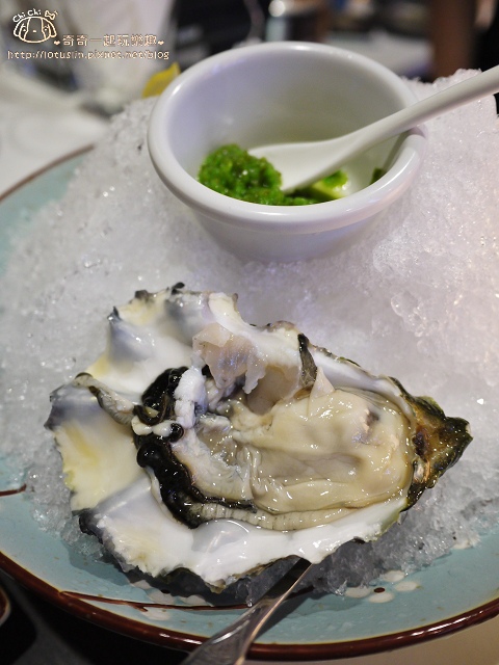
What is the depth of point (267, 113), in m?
0.152
